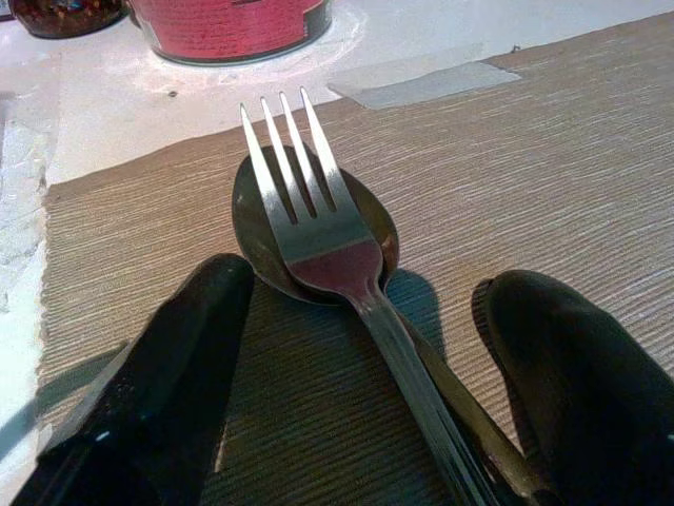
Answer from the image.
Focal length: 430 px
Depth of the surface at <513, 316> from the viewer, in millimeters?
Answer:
around 89 millimeters
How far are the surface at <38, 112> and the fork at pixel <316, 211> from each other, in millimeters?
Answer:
around 165 millimeters
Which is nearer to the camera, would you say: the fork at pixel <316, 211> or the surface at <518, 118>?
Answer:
the fork at pixel <316, 211>
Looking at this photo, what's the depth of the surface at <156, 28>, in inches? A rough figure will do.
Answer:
around 8 inches
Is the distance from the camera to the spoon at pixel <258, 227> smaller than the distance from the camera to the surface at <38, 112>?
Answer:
yes
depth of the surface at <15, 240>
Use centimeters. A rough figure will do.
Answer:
around 14 centimeters
